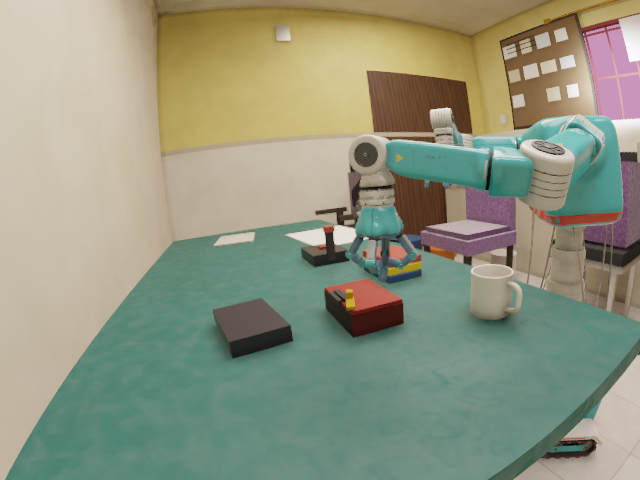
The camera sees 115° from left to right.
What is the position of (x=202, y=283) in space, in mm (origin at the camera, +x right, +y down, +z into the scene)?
(-393, 145, 1015)

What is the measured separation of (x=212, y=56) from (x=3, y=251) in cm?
295.7

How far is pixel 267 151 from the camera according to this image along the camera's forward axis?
10.062ft

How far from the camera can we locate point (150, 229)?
2.06 metres

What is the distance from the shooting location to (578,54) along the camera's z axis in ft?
7.10

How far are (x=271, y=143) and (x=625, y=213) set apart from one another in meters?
2.99

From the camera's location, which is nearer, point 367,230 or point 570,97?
point 367,230

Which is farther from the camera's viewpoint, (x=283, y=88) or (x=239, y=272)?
(x=283, y=88)

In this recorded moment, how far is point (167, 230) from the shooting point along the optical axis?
272.6 centimetres

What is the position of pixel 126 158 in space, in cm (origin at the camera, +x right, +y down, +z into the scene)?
(-113.6, -47.8, 160.0)

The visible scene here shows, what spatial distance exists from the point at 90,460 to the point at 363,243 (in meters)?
1.24

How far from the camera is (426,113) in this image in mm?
3544

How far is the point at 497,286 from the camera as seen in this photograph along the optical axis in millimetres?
535

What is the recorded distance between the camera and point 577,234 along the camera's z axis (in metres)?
0.77

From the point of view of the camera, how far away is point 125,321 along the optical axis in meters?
0.72

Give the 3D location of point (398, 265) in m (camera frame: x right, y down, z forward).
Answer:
(0.136, 0.044, 0.541)

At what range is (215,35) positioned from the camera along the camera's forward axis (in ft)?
8.84

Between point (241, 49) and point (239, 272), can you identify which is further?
point (241, 49)

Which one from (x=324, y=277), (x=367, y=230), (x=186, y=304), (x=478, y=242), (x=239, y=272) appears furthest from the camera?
(x=478, y=242)

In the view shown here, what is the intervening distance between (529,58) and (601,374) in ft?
13.11

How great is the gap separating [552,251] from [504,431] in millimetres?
801

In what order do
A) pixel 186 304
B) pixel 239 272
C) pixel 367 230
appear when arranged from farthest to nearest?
pixel 239 272 → pixel 186 304 → pixel 367 230

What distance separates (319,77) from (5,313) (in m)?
3.33
